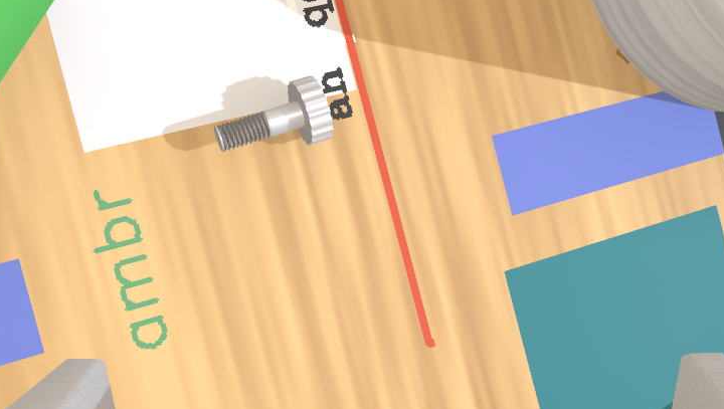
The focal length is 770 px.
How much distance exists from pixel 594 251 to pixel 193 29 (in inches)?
4.32

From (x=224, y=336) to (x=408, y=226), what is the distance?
0.159ft

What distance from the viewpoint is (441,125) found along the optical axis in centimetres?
18.3

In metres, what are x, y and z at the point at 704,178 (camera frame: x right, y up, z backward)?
(0.089, 0.007, -0.203)

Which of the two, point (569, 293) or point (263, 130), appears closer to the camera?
point (263, 130)

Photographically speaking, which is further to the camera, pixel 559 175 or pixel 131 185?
pixel 559 175

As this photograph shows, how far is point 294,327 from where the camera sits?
172 mm

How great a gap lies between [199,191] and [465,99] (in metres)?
0.07

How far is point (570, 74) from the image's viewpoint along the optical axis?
19.3cm

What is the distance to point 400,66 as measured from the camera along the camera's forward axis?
0.18 metres

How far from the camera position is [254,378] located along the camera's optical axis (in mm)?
169

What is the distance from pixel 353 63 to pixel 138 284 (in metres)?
0.07

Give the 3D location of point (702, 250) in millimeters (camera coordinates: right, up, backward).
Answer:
(88, -12, -202)

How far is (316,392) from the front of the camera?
0.17 metres

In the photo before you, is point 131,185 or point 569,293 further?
point 569,293

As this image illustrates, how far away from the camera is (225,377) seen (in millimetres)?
167

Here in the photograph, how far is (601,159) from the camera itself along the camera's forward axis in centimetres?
19.5
